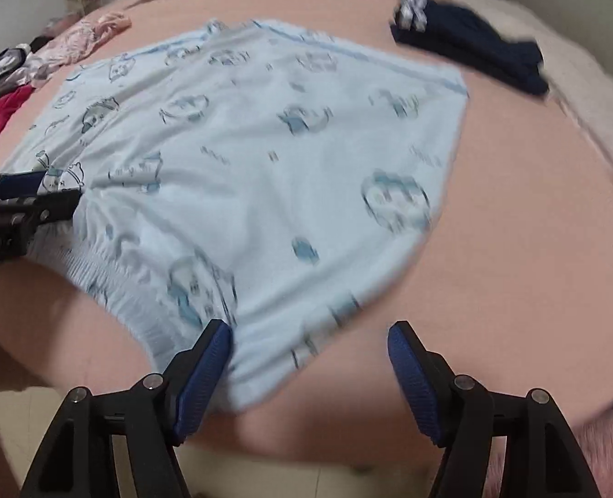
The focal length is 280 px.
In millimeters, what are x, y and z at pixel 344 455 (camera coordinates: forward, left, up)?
(102, -17, -93)

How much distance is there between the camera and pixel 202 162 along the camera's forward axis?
163 millimetres

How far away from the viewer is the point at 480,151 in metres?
0.192

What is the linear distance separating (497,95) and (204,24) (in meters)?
0.450

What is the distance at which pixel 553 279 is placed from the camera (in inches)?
5.50

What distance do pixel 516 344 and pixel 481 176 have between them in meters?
0.123

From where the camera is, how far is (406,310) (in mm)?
134

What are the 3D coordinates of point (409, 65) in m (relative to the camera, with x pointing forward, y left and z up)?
(0.243, -0.110, 0.198)

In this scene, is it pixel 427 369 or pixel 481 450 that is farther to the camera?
pixel 427 369

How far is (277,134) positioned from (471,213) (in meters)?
0.139

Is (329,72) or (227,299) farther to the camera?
(329,72)

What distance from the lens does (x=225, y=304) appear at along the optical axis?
0.136 m

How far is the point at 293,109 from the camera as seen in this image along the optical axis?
191mm

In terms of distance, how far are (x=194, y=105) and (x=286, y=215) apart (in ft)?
0.435

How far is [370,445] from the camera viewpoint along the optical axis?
0.104m

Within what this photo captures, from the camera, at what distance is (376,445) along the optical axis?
104 millimetres

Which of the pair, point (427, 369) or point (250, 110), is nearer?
point (427, 369)
